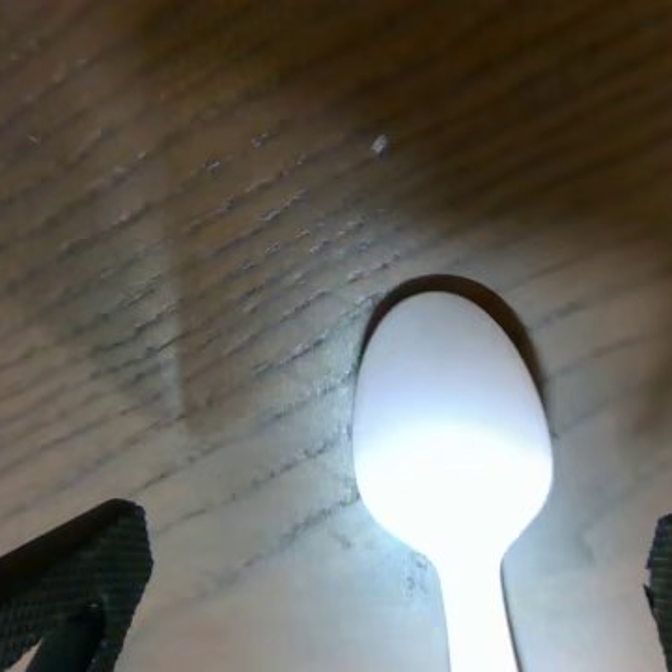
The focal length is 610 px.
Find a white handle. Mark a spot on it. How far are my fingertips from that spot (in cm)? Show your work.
Where the fingertips would meet: pixel (392, 555), depth: about 9.5 cm
White handle: pixel (471, 581), depth: about 12.0 cm
Forward = object depth - fingertip depth = 12.0 - 9.5 = 2.5 cm
Right of the fingertips: about 1.6 cm
Down from the fingertips: about 1.5 cm
Total distance = sqrt(forward^2 + right^2 + down^2) = sqrt(2.5^2 + 1.6^2 + 1.5^2) = 3.3 cm
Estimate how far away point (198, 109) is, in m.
0.083
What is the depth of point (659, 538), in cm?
9.2
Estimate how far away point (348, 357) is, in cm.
10.0
